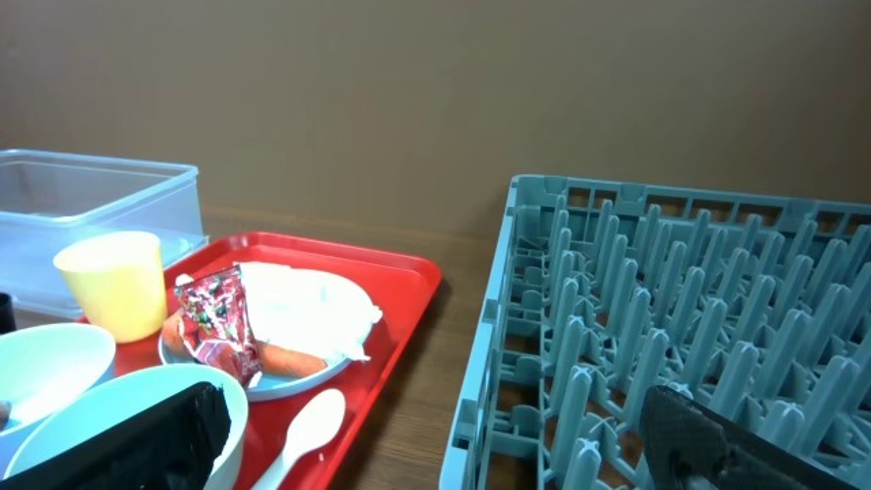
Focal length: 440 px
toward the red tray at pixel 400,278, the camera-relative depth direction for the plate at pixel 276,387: farther
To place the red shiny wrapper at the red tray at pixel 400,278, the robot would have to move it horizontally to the right in the image.
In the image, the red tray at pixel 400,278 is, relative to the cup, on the right.
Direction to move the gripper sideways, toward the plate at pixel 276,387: left.
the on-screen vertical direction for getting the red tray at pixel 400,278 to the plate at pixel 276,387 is down
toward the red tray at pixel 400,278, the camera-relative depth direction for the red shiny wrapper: farther
